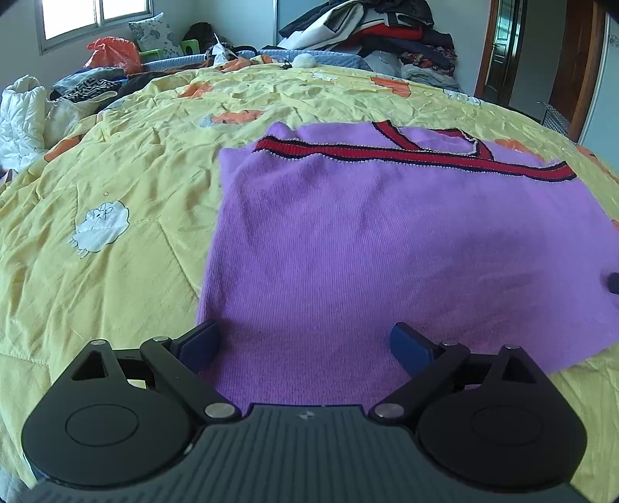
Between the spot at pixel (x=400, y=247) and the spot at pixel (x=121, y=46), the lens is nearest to the spot at pixel (x=400, y=247).
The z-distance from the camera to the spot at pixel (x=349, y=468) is 1.7 in.
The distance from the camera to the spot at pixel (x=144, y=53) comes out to 56.7 in.
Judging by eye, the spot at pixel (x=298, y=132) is 11.9 in from the camera.
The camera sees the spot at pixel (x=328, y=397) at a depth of 4.9 in.
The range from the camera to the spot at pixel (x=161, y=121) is 13.8 in.
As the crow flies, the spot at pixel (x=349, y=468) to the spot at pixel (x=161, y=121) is 17.8 in.
